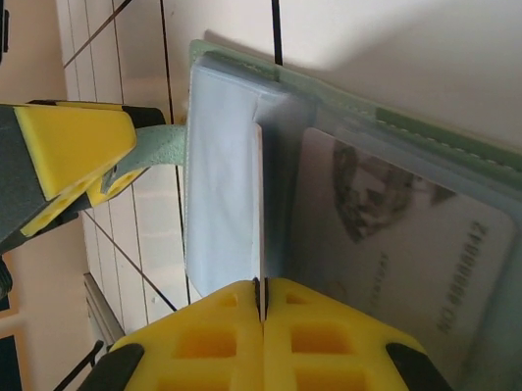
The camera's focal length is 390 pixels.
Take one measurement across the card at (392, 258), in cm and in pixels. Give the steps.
True size ~ 5.1 cm
Edge pixels: (293, 215), (488, 300)
Apparent size = sqrt((488 - 293)**2 + (300 - 215)**2) = 213 px
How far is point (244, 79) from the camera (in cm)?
11.8
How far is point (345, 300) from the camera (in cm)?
9.7
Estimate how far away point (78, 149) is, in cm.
14.5
